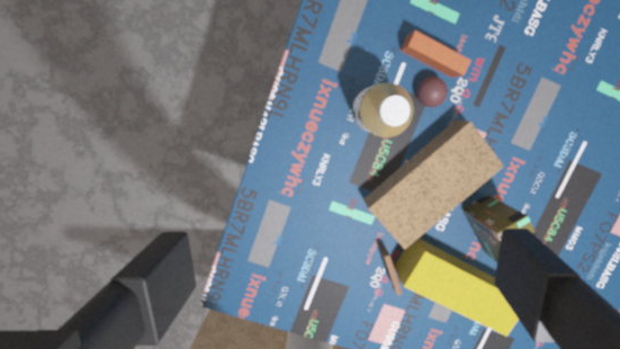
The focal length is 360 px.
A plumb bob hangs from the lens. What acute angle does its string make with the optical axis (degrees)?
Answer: Around 11°.
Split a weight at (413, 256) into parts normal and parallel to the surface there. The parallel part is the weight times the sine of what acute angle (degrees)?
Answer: Around 90°.
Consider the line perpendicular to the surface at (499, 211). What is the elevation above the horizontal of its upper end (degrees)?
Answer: Around 0°.
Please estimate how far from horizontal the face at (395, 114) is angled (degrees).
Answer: Around 0°.
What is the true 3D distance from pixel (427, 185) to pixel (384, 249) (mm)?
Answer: Around 118 millimetres.
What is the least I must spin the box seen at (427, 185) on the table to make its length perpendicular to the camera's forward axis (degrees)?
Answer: Around 42°.
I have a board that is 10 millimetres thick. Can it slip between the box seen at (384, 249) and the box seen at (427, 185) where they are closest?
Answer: Yes.
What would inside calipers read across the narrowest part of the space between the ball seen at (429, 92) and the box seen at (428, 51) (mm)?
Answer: Around 12 millimetres.
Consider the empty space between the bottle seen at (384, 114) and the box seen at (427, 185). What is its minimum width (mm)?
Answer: Around 57 millimetres.
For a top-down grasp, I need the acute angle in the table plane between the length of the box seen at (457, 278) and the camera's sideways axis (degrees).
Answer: Around 28°.
